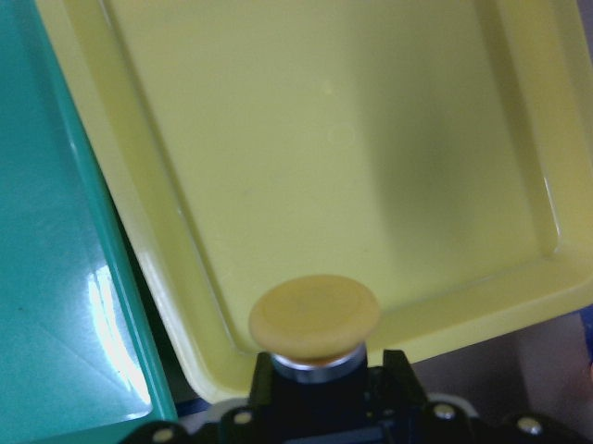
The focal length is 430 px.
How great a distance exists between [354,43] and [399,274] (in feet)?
0.468

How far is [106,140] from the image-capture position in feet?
0.758

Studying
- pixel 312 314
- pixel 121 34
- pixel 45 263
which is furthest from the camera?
pixel 45 263

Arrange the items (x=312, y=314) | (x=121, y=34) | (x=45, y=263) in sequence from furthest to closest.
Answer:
(x=45, y=263)
(x=121, y=34)
(x=312, y=314)

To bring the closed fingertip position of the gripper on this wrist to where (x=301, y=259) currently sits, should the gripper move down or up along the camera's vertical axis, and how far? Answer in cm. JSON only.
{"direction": "up", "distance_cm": 3.4}

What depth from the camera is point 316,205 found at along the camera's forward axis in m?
0.266

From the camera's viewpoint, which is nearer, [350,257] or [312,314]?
[312,314]

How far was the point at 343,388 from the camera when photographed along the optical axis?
128 millimetres

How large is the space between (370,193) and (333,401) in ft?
0.523

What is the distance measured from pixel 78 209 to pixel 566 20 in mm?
304

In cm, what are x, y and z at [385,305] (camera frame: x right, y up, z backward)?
(5.6, -5.3, -27.4)

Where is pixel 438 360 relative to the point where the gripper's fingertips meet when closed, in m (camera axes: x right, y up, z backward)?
(0.080, -0.033, -0.122)

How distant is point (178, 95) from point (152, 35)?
0.037 meters

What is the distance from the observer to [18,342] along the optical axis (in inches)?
11.13

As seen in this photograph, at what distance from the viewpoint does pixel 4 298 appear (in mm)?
278

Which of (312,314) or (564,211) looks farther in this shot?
(564,211)

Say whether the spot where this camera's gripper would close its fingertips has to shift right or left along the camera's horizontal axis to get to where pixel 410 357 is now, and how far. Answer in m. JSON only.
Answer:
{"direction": "right", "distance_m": 0.053}

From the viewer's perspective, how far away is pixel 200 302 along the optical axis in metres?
0.255

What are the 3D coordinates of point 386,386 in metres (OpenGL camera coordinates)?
(0.029, -0.053, -0.140)

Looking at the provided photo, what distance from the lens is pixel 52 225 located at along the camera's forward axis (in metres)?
0.271

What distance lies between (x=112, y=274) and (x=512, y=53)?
267 mm

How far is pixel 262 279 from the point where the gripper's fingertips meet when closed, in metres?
0.120

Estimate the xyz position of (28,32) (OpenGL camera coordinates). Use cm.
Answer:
(-15.9, 11.2, -25.2)

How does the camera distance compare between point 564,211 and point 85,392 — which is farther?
point 85,392

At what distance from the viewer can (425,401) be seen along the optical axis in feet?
0.390

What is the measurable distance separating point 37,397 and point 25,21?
0.240 m

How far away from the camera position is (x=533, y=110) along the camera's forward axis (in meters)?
0.256
